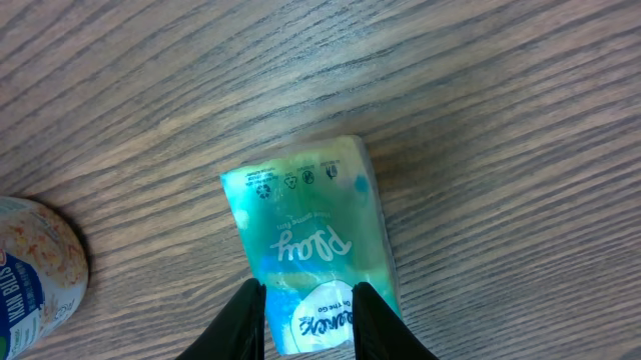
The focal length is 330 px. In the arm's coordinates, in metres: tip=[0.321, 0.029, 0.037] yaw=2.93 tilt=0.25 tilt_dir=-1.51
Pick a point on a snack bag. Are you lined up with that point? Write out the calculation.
Snack bag: pixel (301, 195)
Spot straight below the gripper: (317, 294)
Error right in the picture: about -0.004 m
Error up in the picture: about 0.030 m
Picture right, in the arm's axes = (cos(yaw), sin(yaw)) = (cos(2.93), sin(2.93)) = (-0.978, 0.210)
Picture up, in the arm's axes = (-sin(yaw), cos(yaw)) = (-0.210, -0.978)
Move = error right * picture right + error up * picture up = -0.004 * (-0.978, 0.210) + 0.030 * (-0.210, -0.978) = (-0.002, -0.030) m
Goal = tip + move = (0.321, 0.029) + (-0.002, -0.030) = (0.319, -0.001) m
Distance to move = sqrt((-0.002)^2 + (-0.030)^2) = 0.030 m
Lined up (within 0.02 m)? 0.030 >= 0.02, so no
